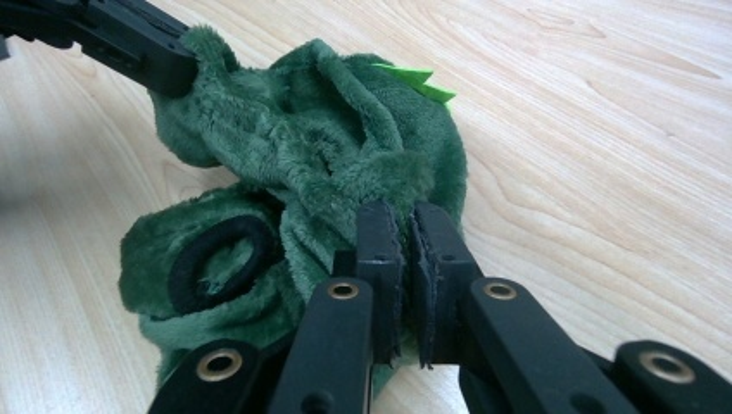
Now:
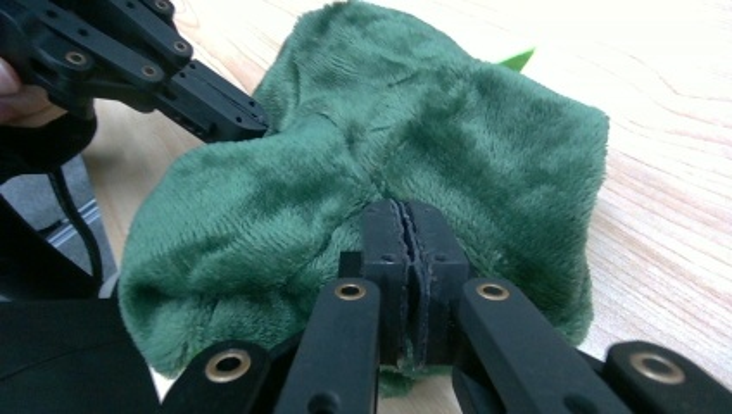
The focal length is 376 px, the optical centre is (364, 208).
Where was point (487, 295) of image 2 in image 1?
on the gripper
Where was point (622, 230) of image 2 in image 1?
hidden
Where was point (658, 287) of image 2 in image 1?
hidden
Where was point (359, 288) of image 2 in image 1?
on the gripper
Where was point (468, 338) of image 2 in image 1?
on the gripper
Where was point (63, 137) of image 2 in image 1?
out of view
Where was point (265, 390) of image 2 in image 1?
on the gripper
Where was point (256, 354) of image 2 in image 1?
on the gripper
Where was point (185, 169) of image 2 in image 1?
moved
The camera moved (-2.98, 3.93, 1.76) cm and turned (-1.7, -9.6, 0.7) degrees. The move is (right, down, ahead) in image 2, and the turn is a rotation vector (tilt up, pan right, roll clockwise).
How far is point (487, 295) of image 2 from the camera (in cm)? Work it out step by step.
In image 1: it moves with the camera, so can't triangulate
Depth ≈ 7.2 cm
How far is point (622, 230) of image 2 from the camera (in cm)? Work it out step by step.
In image 1: hidden, so can't triangulate
Depth ≈ 13.7 cm
